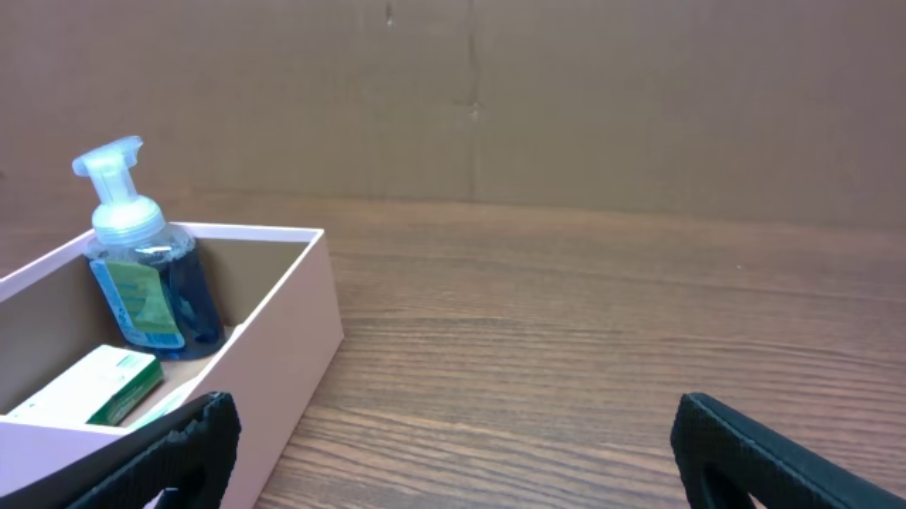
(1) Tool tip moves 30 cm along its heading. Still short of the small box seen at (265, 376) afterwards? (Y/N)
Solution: N
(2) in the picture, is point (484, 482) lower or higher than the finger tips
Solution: lower
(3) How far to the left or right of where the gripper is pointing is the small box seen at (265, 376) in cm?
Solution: left: 10.8
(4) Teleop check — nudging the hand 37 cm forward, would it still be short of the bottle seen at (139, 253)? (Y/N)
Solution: N
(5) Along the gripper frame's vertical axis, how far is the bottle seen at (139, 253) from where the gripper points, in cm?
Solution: down: 6.5
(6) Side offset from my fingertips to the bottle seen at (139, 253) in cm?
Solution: left: 22.3
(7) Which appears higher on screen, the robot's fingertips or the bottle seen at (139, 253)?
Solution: the bottle seen at (139, 253)
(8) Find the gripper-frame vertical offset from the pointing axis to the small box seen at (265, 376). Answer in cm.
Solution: down: 10.6
